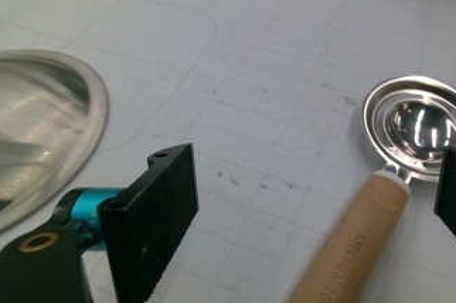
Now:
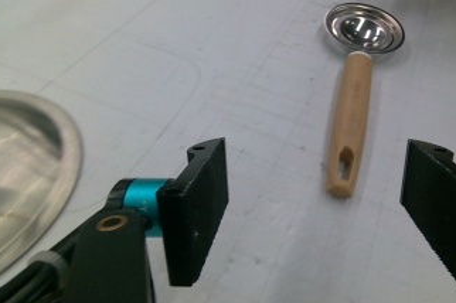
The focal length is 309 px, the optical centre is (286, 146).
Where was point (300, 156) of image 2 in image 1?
[324, 92]
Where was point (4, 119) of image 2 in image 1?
[30, 74]
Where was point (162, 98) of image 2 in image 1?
[180, 48]
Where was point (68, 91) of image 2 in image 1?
[88, 47]
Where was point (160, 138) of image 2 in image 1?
[183, 82]
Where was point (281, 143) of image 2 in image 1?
[303, 81]
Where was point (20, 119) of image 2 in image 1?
[44, 74]
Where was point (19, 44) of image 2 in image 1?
[36, 10]
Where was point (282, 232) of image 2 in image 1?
[313, 159]
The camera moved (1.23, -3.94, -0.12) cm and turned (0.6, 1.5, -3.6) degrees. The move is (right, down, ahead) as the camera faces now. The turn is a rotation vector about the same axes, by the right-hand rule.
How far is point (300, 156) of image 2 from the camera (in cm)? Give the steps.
In image 1: (324, 92)
Lens distortion: small
With the camera's turn undone = (324, 92) rotated by (-0.6, -1.5, 3.6) degrees = (319, 98)
Parallax in y = 98 - 156 = -58 px
Pixels from centre = 98 - 146 = -48 px
Depth = (focal length · move down - pixels from centre · move ahead) / parallax = (309 · (-3.94) - (-48) · (-0.12)) / (-58) = (-1217.46 - 5.76) / (-58) = -1223.22 / (-58) = 21.1 cm
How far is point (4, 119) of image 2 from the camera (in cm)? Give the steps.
In image 1: (30, 74)
Lens distortion: small
With the camera's turn undone = (30, 74) rotated by (-0.6, -1.5, 3.6) degrees = (22, 59)
Parallax in y = 59 - 119 = -60 px
Pixels from centre = 59 - 146 = -87 px
Depth = (focal length · move down - pixels from centre · move ahead) / parallax = (309 · (-3.94) - (-87) · (-0.12)) / (-60) = (-1217.46 - 10.44) / (-60) = -1227.9 / (-60) = 20.5 cm
